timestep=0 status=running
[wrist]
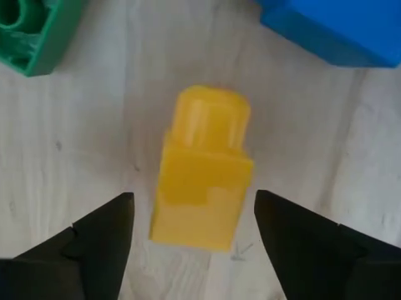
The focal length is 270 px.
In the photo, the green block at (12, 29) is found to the left of the gripper.
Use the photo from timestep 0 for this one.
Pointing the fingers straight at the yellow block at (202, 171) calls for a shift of 0.001 m to the right and 0.019 m up.
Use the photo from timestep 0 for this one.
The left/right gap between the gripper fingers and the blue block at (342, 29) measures 0.040 m to the right.
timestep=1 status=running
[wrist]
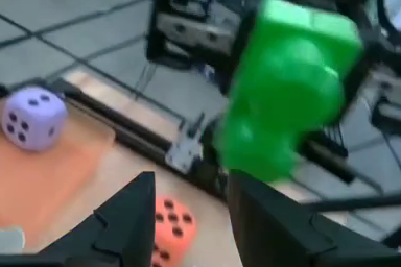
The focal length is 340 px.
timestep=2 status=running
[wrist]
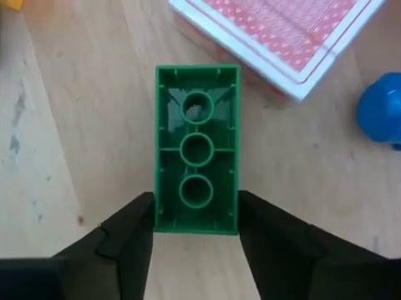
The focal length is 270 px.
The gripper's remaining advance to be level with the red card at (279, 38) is 0.016 m.
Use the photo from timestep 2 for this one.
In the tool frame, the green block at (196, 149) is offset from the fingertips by 0.000 m to the right, 0.022 m up and 0.003 m back.
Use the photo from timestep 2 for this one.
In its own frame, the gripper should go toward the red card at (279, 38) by 0.033 m to the right and 0.062 m up.
